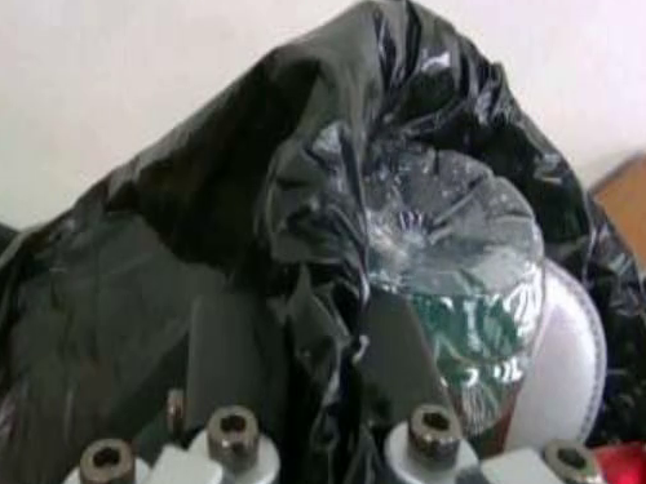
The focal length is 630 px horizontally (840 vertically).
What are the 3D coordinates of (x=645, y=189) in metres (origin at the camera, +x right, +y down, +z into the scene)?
(0.321, -0.039, 0.692)

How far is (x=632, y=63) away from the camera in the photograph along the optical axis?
56.7 cm

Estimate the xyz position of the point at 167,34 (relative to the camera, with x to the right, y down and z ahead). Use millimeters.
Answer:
(-108, -107, 426)

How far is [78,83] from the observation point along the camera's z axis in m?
0.431

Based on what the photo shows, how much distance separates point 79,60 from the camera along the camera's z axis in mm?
420

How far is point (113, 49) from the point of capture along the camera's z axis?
422 millimetres

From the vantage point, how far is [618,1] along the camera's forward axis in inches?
20.28

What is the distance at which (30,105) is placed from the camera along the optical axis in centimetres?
43.4

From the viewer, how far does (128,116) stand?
0.466 m

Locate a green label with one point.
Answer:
(470, 332)

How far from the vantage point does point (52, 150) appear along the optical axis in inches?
18.40
